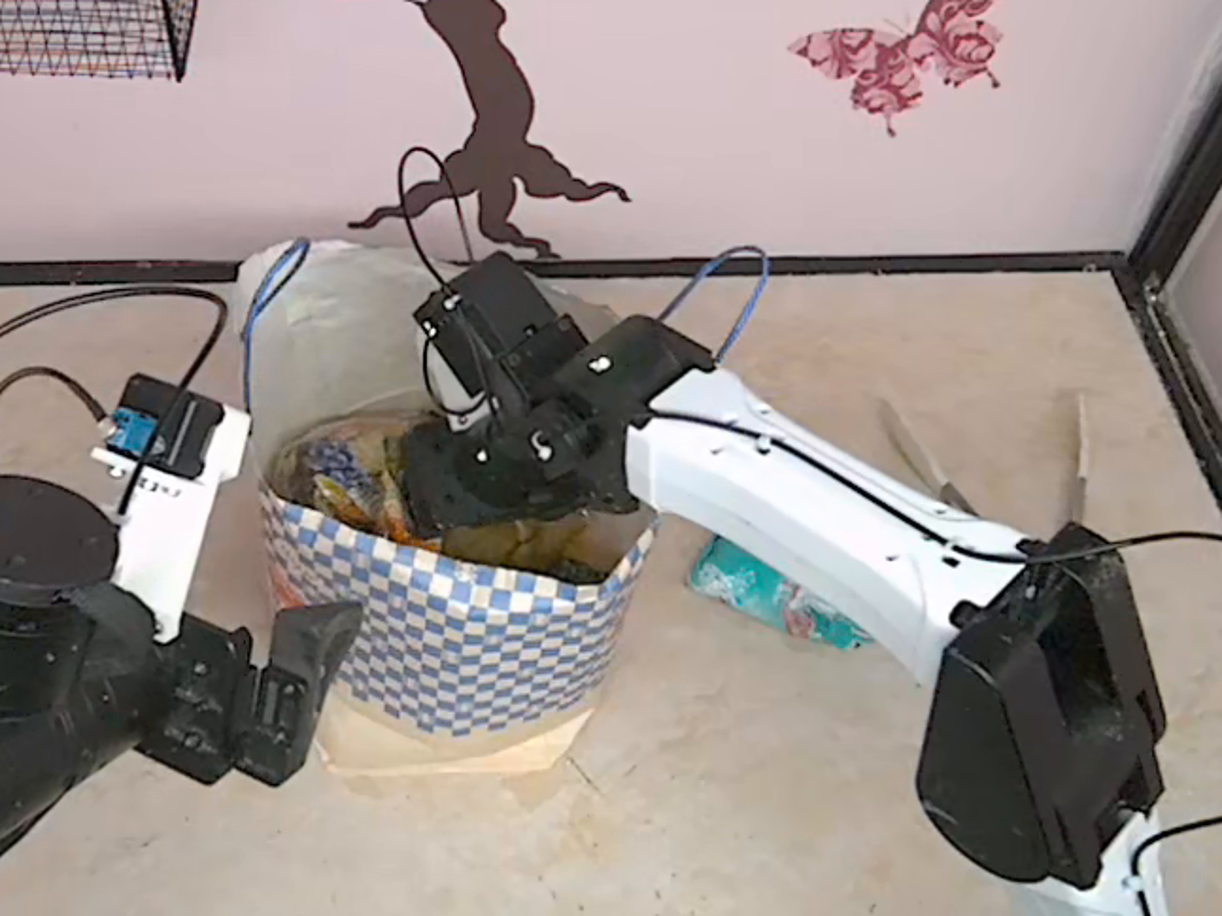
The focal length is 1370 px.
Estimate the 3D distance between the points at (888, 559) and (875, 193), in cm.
73.0
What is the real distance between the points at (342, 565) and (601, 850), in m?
0.296
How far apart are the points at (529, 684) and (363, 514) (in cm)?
16.4
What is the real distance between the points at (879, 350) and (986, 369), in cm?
8.9
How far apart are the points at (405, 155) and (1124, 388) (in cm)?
72.7
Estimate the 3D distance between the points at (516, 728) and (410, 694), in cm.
7.7
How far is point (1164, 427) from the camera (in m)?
1.122
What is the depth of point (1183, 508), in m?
1.073
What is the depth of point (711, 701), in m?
0.972
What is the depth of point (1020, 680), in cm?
52.5
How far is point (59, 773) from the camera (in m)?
0.462
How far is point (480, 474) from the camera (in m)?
0.795
